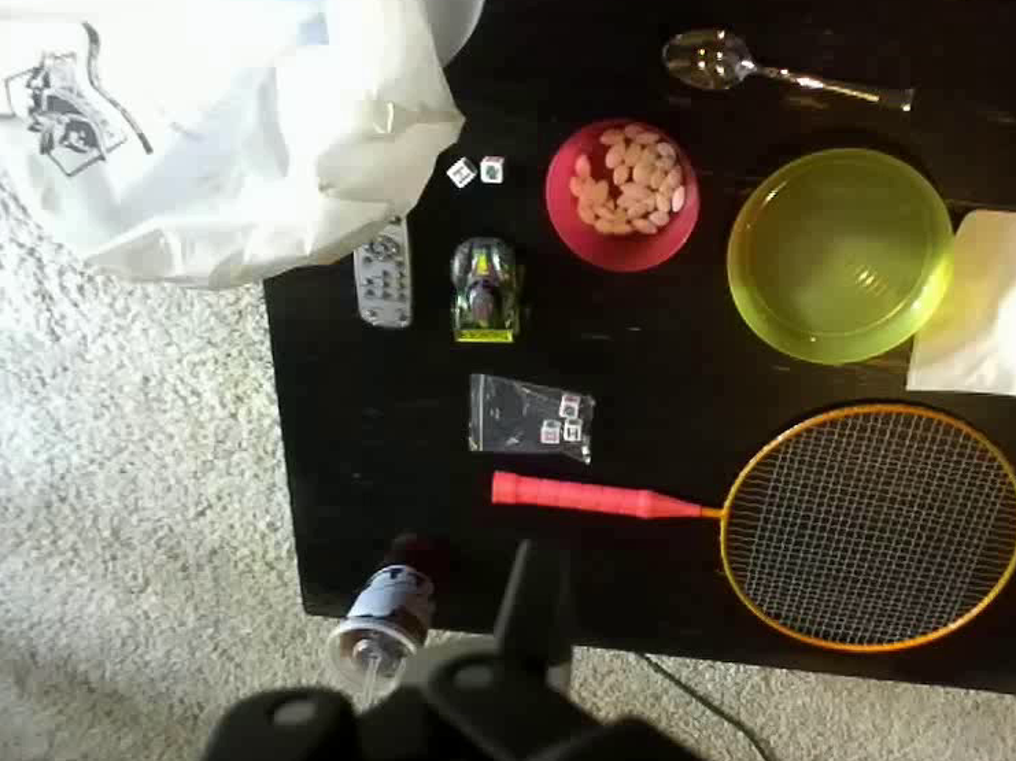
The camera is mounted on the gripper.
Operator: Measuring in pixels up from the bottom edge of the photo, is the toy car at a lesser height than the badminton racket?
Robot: no
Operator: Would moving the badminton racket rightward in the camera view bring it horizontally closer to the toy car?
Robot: no
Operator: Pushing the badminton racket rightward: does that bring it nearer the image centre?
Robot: no
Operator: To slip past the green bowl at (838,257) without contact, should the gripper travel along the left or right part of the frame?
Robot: left
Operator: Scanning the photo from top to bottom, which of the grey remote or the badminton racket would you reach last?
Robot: the badminton racket
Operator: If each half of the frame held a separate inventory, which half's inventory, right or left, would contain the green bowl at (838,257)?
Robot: right
